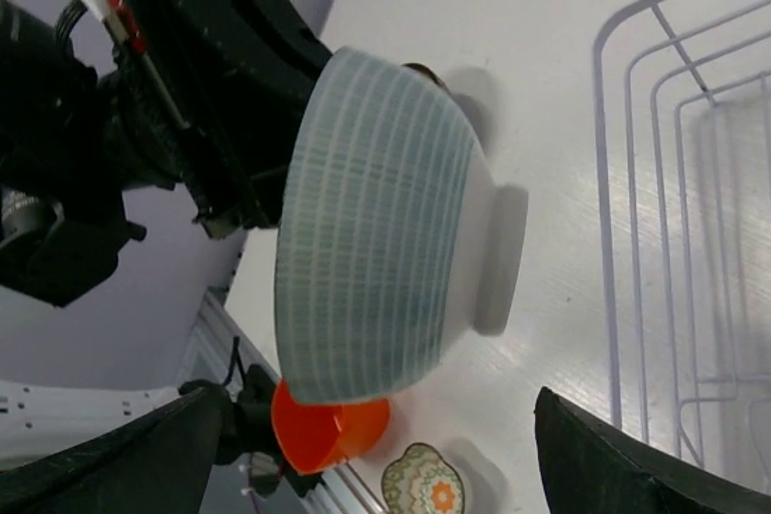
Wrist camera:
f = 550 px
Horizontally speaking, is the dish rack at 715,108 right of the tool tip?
yes
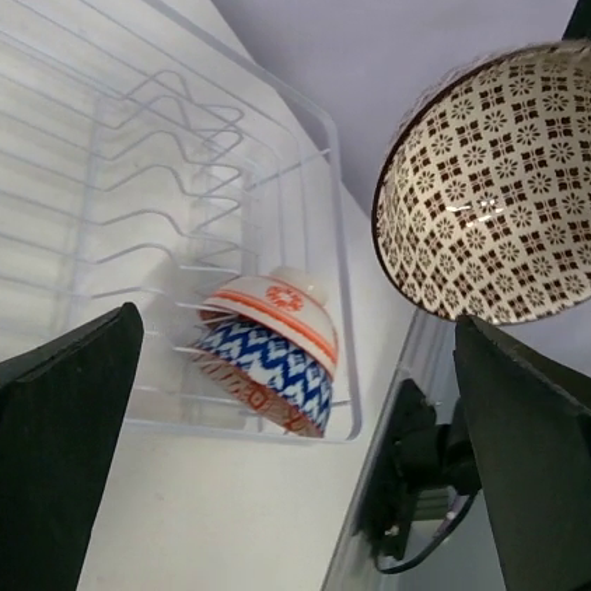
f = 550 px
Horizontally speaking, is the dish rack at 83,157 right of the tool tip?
no
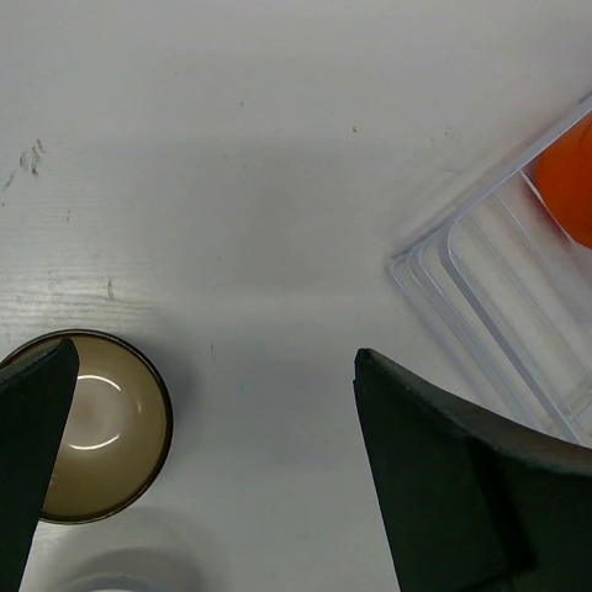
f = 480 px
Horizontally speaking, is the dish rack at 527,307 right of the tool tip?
yes
